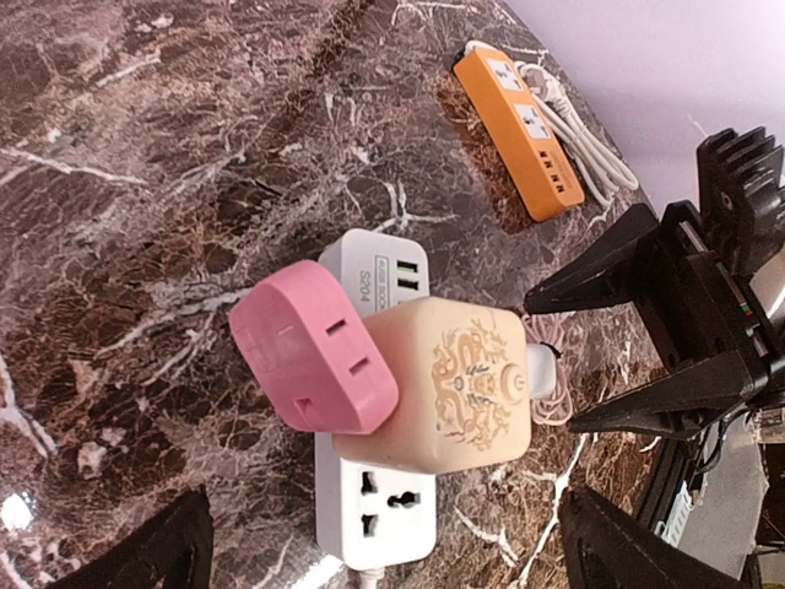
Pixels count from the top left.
**Taking the camera as the origin, where is the orange power strip? Express it as x, y, z in centimetres along x right, y down, z forward.**
[11.2, -12.2, 30.4]

